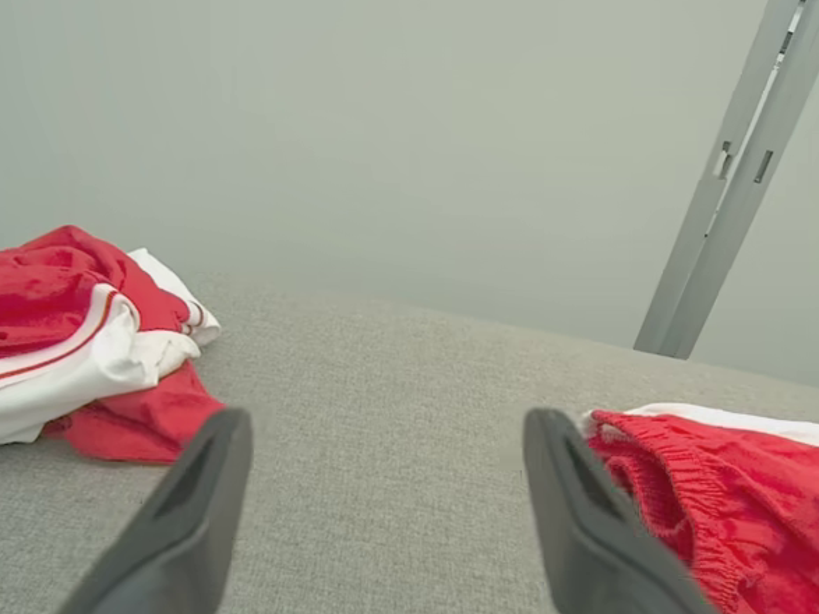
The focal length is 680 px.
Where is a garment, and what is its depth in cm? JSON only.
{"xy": [34, 339], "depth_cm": 29.6}
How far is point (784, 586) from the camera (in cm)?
27.4
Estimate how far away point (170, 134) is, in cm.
77.5
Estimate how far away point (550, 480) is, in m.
0.091
